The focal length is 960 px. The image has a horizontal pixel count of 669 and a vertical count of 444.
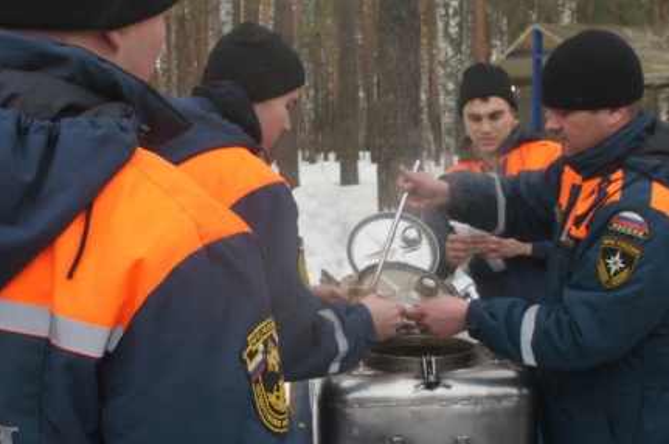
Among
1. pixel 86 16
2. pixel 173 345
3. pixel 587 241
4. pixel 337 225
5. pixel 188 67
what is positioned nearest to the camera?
pixel 173 345

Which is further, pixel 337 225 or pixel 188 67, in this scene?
pixel 188 67

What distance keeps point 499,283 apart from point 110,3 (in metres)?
3.42

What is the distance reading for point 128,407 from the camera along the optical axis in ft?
3.66

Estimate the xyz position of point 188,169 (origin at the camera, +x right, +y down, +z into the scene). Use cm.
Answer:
(-31, -11, 200)

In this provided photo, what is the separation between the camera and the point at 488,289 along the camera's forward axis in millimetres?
4673

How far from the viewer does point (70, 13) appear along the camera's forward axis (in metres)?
1.36

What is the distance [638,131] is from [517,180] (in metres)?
0.98

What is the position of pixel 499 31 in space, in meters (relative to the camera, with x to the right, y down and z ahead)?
(4.24, -4.90, 25.04)

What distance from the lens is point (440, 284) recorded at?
3.09 metres

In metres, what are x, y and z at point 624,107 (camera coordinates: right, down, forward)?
(0.85, -0.34, 2.87)

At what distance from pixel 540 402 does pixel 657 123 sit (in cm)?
92

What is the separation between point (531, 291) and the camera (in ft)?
14.4

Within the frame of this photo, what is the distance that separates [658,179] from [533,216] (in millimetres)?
1138

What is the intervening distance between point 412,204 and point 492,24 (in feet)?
76.3

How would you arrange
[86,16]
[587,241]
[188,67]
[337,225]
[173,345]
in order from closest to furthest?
[173,345] → [86,16] → [587,241] → [337,225] → [188,67]

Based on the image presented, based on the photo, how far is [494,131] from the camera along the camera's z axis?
501cm

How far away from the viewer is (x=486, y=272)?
462 cm

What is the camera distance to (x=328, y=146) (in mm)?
38324

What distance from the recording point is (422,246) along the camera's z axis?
3.52 meters

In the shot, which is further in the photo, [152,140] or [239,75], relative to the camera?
[239,75]

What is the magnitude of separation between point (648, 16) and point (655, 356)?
31.9 feet

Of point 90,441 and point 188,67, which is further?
point 188,67
